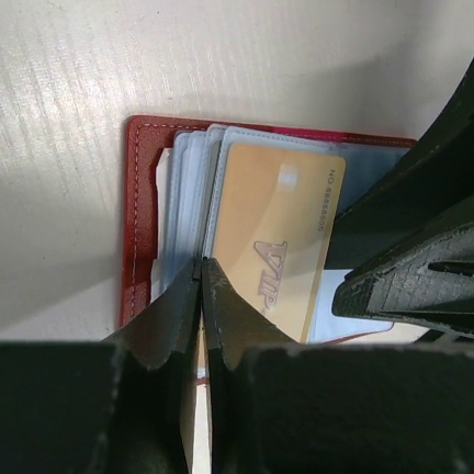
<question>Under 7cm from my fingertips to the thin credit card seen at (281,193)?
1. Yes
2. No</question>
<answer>1.</answer>
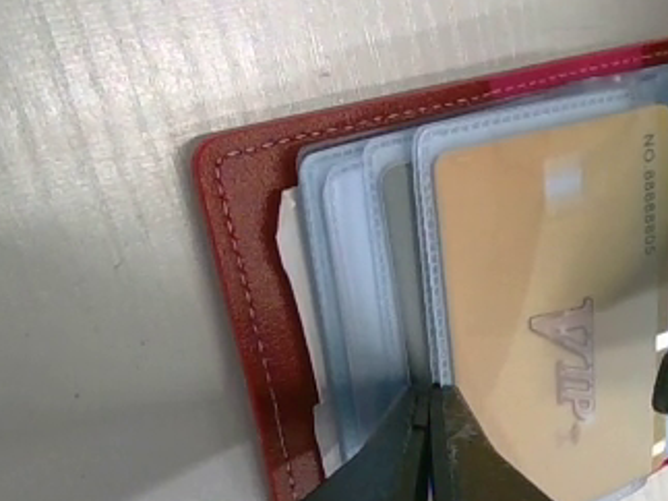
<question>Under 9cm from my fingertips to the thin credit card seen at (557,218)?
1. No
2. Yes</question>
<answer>2.</answer>
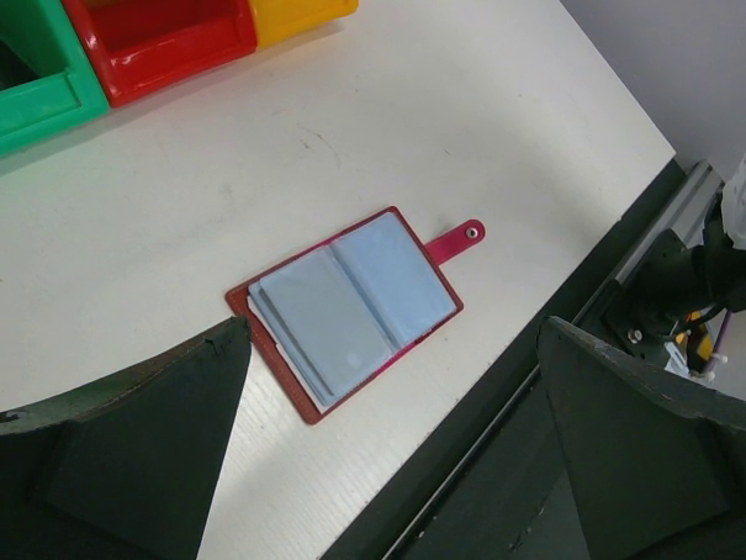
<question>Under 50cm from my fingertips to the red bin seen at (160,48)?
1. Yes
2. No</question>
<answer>1.</answer>
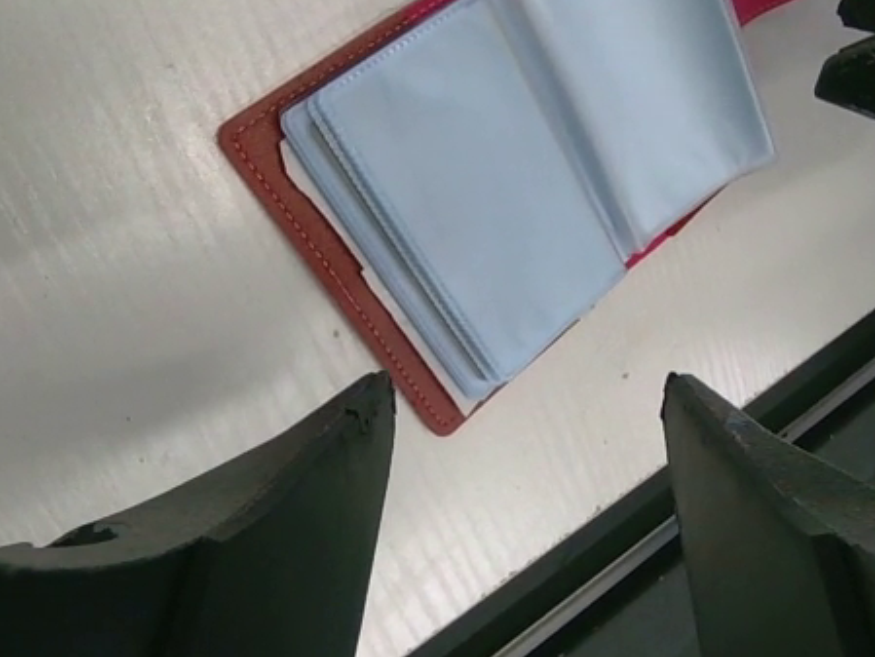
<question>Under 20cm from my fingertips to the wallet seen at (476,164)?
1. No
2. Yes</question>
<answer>2.</answer>
